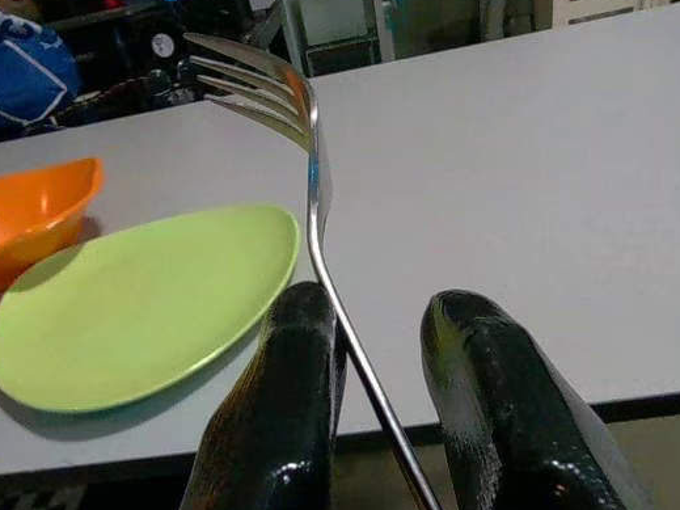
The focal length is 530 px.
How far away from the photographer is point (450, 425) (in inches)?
3.17

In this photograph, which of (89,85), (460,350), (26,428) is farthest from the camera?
(89,85)

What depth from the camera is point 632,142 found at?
42.3 centimetres

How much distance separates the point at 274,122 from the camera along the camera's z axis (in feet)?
0.480

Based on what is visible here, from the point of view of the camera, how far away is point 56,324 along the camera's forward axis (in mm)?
364

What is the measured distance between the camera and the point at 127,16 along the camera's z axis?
1.099 m

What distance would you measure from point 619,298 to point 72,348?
12.71 inches

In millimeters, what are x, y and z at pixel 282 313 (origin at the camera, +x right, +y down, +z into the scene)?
(-9, 9, 84)

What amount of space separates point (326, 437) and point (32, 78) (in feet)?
3.636

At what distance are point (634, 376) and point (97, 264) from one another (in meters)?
0.372

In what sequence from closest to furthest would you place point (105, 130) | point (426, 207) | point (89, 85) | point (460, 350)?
point (460, 350) < point (426, 207) < point (105, 130) < point (89, 85)

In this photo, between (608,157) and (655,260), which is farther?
(608,157)

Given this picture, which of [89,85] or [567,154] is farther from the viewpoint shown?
[89,85]

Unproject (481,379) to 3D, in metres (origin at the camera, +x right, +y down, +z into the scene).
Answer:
(0.018, 0.016, 0.068)

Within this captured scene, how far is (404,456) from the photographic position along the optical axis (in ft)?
0.295

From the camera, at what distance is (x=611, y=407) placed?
0.748ft

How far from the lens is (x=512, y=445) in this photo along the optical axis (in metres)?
0.058

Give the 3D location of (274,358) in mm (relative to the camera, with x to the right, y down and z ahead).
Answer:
(-9, 14, 71)

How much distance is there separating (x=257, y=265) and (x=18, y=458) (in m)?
0.173

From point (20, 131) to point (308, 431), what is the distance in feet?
3.660

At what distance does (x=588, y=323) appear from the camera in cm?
26.7

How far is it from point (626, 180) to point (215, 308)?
0.296 meters

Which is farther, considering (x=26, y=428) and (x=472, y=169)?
(x=472, y=169)
